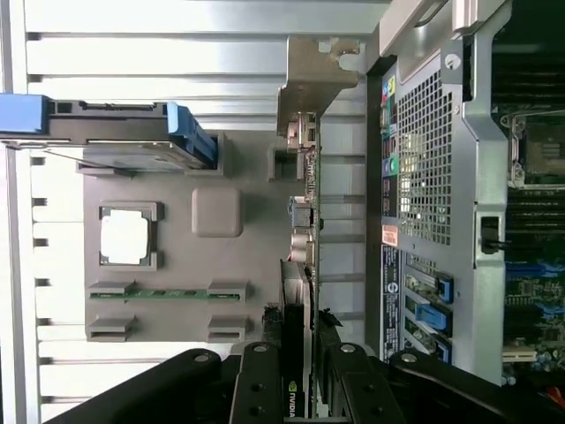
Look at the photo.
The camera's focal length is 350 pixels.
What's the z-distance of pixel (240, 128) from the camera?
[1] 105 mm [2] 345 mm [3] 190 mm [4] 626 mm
[2]
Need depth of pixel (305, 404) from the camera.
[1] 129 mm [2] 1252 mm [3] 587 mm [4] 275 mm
[1]
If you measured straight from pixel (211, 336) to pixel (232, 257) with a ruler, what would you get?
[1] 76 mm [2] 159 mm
[1]
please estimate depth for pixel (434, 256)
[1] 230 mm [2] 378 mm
[1]
